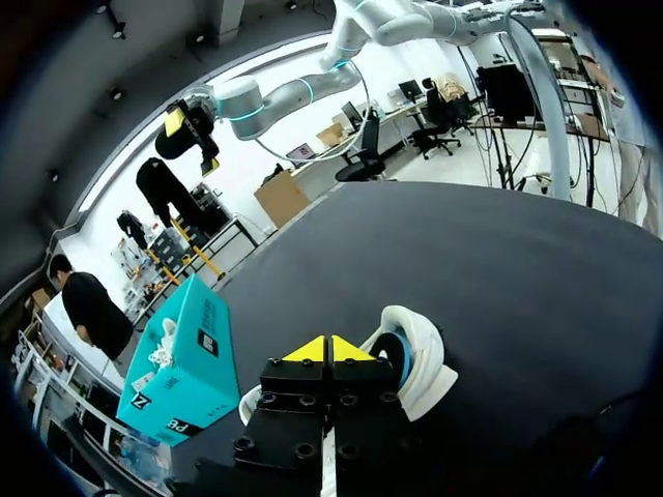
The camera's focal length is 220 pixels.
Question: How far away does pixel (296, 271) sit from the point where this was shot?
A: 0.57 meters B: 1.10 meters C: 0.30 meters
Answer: A: 0.57 meters

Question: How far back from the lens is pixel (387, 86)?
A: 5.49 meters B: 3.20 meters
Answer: B: 3.20 meters

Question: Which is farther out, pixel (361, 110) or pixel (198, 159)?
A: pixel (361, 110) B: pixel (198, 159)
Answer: A: pixel (361, 110)

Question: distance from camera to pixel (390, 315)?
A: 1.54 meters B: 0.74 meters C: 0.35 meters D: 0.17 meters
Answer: D: 0.17 meters

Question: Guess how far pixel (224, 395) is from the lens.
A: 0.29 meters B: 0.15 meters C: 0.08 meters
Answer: A: 0.29 meters

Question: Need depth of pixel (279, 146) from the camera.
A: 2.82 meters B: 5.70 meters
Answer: A: 2.82 meters

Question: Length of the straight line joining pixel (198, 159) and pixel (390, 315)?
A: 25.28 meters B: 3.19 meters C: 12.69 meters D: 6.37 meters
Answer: B: 3.19 meters

